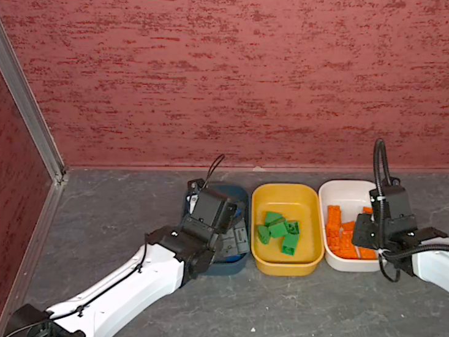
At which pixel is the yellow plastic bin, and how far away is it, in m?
(299, 203), 1.137 m
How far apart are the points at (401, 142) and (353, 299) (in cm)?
46.2
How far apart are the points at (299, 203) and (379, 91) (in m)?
0.332
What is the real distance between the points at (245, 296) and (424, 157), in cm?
65.2
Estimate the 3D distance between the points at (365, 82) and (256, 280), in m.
0.530
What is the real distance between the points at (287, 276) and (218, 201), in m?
0.413
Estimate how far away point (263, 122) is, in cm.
113.8
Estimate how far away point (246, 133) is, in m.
1.168
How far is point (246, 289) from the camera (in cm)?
100.8
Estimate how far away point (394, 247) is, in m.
0.709
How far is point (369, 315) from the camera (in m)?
0.971
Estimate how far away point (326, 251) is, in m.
0.998
